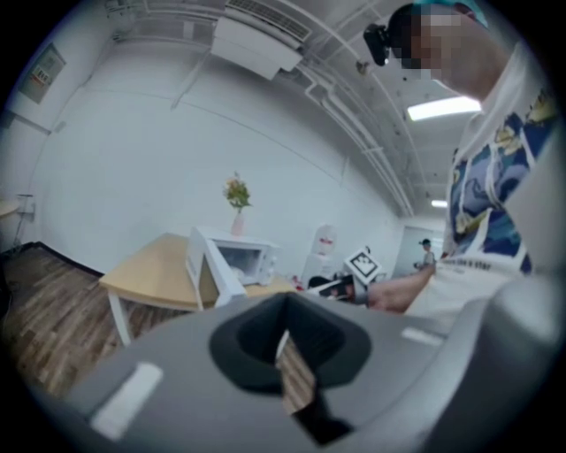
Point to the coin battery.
I can't see the coin battery here.
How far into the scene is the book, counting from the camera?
No book in view, so I can't say.
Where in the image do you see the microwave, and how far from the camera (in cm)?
<240, 261>, 77.9 centimeters
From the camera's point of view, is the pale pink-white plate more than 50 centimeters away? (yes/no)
No pale pink-white plate in view, so I can't say.
